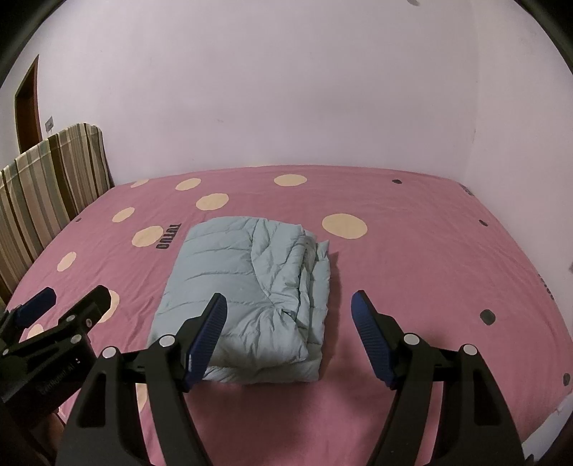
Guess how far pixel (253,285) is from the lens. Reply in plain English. 26.8 cm.
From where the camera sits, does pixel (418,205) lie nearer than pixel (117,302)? no
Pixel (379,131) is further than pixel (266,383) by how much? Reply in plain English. About 48.2 cm further away.
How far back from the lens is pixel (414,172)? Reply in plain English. 78.5 cm, roughly.
